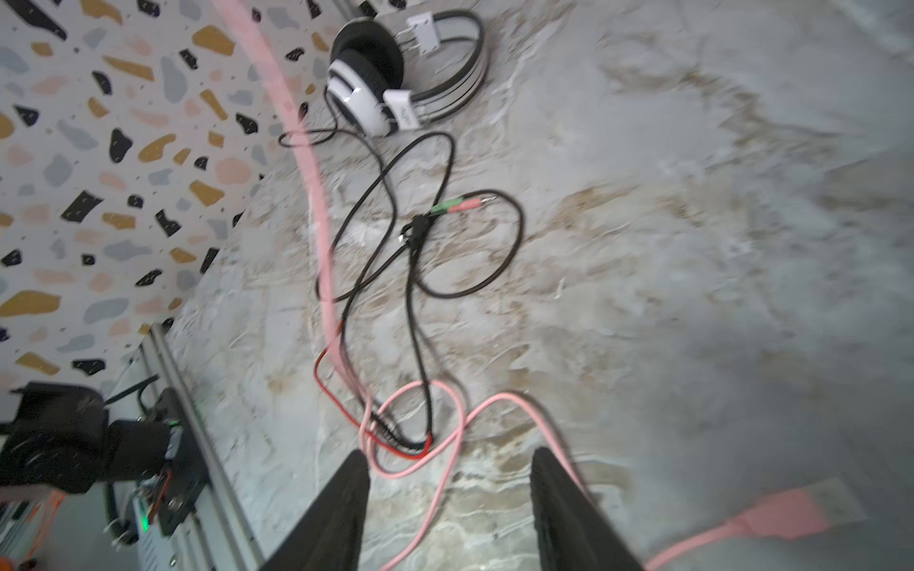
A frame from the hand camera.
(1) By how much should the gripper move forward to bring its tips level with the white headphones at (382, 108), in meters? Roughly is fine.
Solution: around 0.38 m
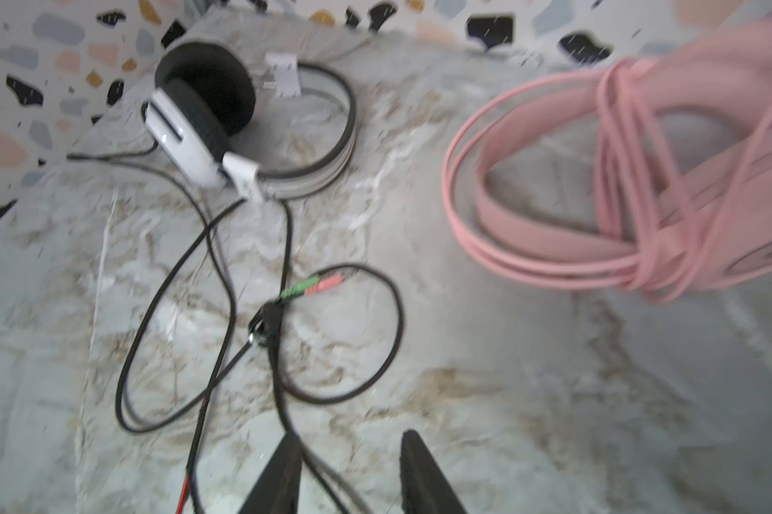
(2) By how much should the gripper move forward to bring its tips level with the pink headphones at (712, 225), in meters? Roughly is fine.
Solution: around 0.09 m
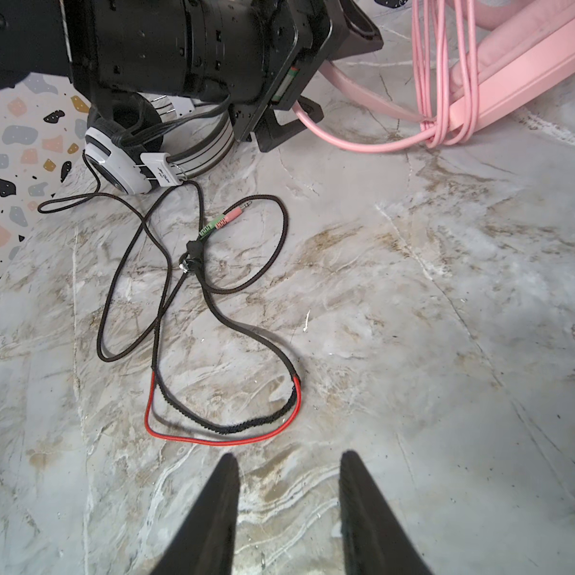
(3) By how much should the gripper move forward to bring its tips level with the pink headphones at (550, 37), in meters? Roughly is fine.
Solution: around 0.19 m
